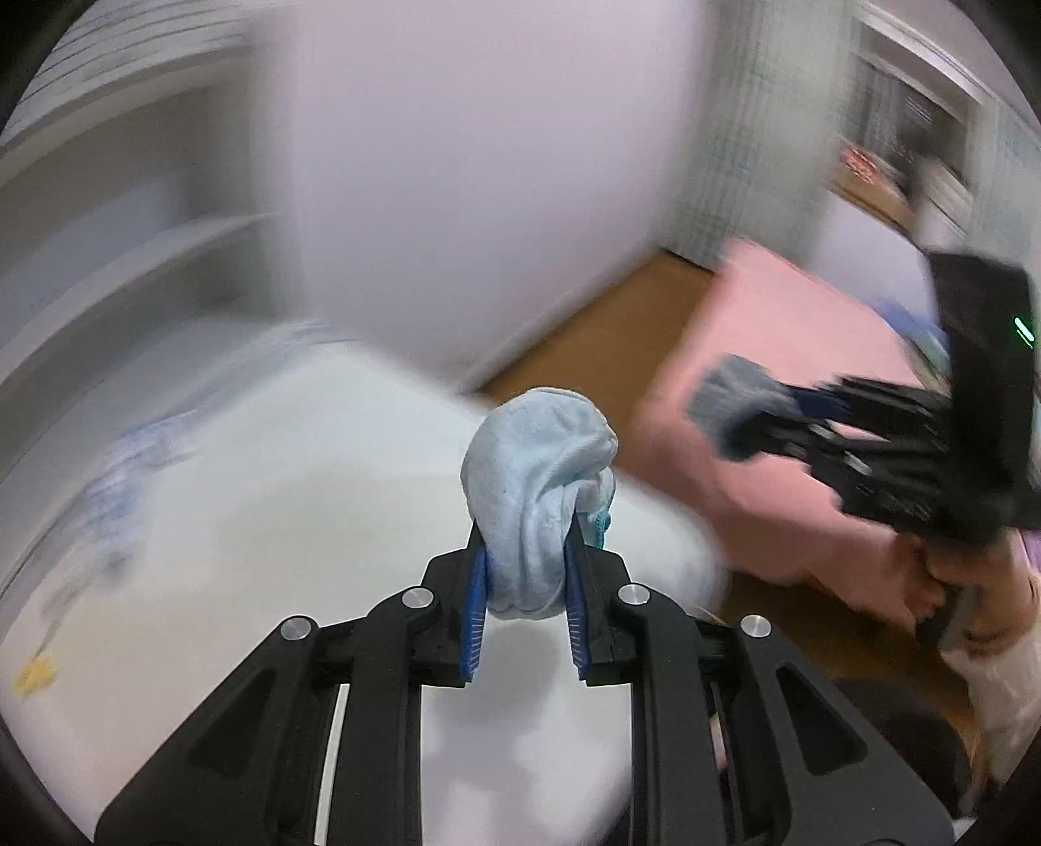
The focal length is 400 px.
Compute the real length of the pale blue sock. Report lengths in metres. 0.07 metres
